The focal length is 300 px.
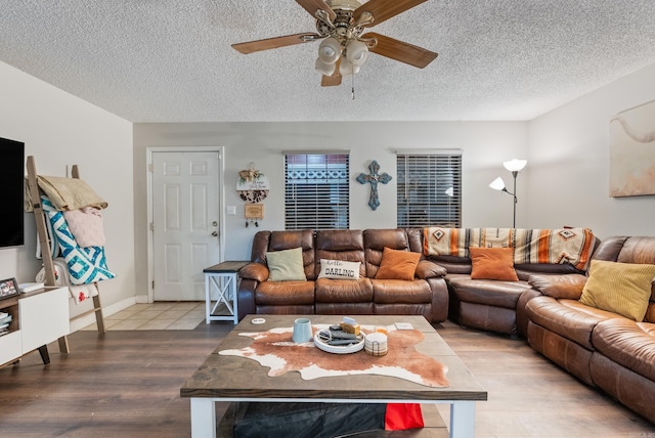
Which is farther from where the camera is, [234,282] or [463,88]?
[234,282]

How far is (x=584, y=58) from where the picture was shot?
2.41 m

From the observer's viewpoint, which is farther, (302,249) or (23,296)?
(302,249)

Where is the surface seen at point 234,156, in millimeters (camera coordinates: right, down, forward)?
(-1239, -842, 3998)

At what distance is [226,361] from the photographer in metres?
1.50

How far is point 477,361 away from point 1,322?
137 inches

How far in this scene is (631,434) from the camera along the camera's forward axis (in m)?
1.60

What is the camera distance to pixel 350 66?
5.40 feet

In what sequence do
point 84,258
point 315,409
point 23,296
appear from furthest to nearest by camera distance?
point 84,258, point 23,296, point 315,409

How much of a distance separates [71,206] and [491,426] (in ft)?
11.9

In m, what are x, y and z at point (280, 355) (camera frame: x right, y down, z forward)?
(-0.24, 0.71, 1.55)

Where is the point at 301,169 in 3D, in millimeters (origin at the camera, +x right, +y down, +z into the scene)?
(-351, -668, 4020)

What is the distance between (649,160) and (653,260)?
0.89 m

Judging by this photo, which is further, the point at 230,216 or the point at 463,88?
the point at 230,216

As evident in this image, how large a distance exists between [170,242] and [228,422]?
3031mm

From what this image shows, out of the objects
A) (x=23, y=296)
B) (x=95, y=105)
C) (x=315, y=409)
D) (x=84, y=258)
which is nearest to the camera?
(x=315, y=409)

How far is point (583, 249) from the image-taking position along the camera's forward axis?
10.0 ft

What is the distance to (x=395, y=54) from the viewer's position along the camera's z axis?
5.59 ft

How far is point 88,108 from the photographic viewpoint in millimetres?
3293

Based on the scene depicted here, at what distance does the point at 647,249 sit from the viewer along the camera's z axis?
2.34 m

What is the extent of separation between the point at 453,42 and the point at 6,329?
377cm

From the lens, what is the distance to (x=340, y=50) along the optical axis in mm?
1521

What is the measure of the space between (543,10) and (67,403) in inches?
152
